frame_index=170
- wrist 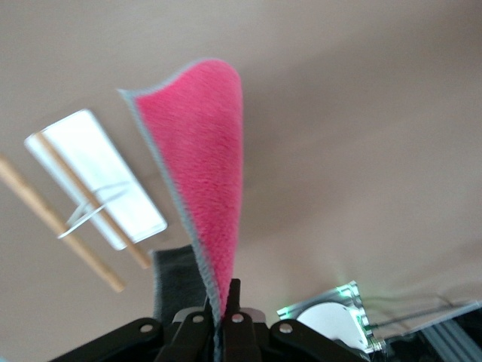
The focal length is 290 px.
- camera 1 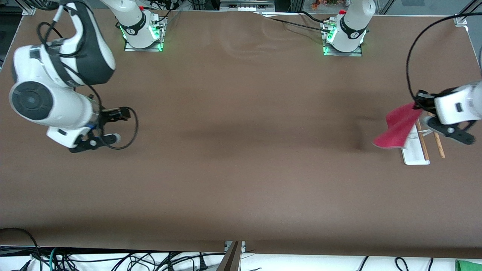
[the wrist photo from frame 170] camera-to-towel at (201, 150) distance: 15 cm.
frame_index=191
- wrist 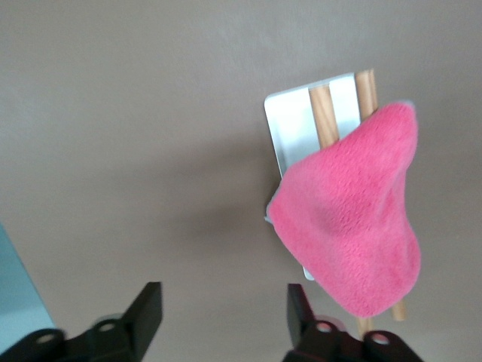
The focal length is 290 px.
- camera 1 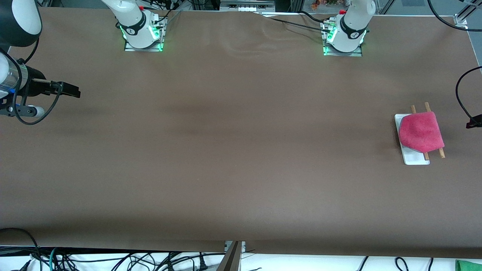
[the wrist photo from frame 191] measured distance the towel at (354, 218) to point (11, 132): 40 cm.
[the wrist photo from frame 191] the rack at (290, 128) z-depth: 33 cm.
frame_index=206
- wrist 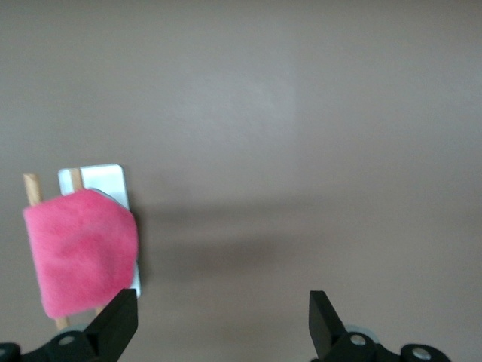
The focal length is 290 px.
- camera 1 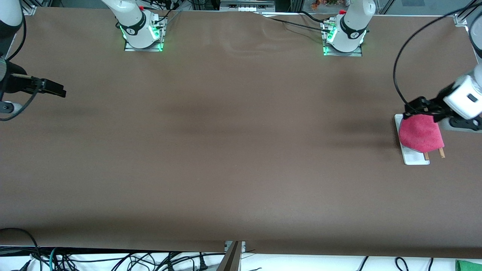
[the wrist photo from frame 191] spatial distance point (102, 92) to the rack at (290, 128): 22 cm.
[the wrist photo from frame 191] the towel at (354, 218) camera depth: 21 cm.
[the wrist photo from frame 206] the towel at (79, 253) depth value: 40 cm.
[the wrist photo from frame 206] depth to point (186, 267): 53 cm.
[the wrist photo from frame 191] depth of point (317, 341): 10 cm.
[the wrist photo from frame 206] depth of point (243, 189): 52 cm.
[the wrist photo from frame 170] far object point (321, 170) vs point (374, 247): Point (374, 247).
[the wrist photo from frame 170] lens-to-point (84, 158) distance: 47 cm.
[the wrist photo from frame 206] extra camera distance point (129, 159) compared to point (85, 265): 10 cm.
